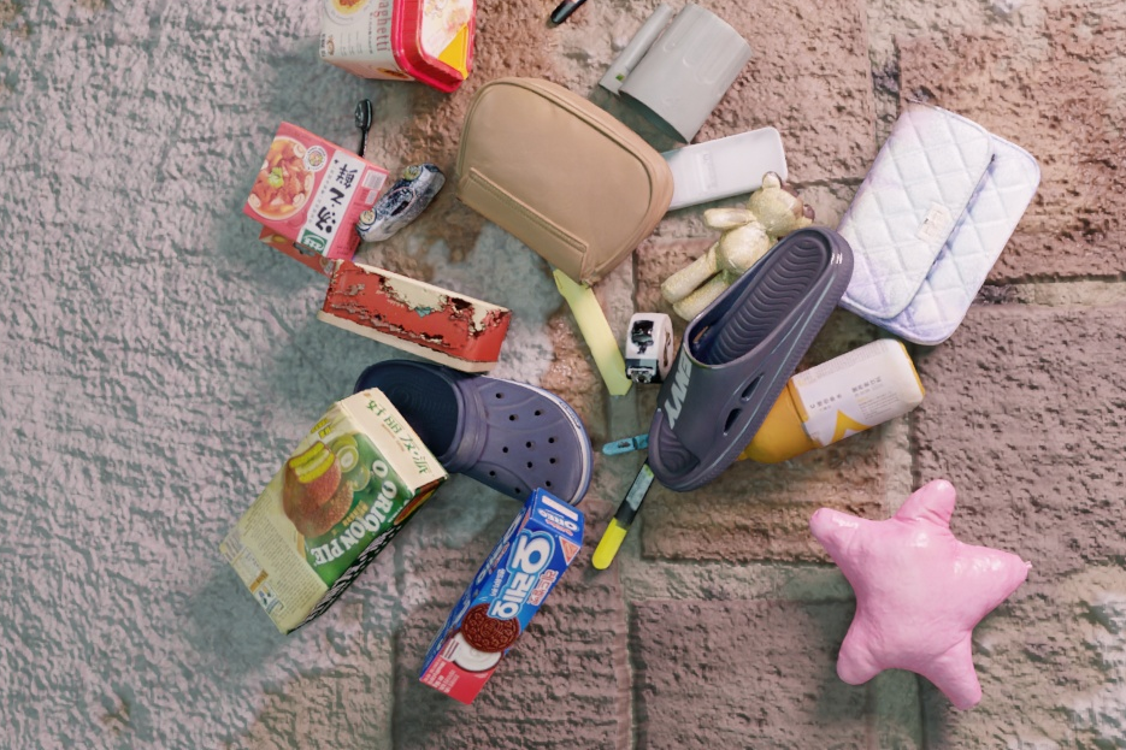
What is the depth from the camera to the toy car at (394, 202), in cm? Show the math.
Edge pixels: (437, 166), (364, 241)
Physical size parallel to the image plane: about 10.4 cm
Size in the image = sqrt((437 - 364)^2 + (241 - 166)^2) = 105 px
Focal length: about 1110 px
Distance = focal length * physical size / size in the image = 1110 * 10.4 / 105 = 109.9 cm
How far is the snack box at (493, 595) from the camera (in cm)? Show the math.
Edge pixels: (568, 503), (439, 691)
Physical size parallel to the image plane: about 20.8 cm
Size in the image = sqrt((568 - 439)^2 + (691 - 503)^2) = 228 px
Distance = focal length * physical size / size in the image = 1110 * 20.8 / 228 = 101.3 cm
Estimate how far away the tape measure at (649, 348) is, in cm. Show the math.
Edge pixels: (649, 312), (649, 384)
Physical size parallel to the image plane: about 6.6 cm
Size in the image = 384 - 312 = 72 px
Distance = focal length * physical size / size in the image = 1110 * 6.6 / 72 = 101.8 cm
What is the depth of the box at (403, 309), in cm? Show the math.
Edge pixels: (327, 289), (502, 344)
Physical size parallel to the image plane: about 17.6 cm
Size in the image = sqrt((502 - 327)^2 + (344 - 289)^2) = 183 px
Distance = focal length * physical size / size in the image = 1110 * 17.6 / 183 = 106.8 cm
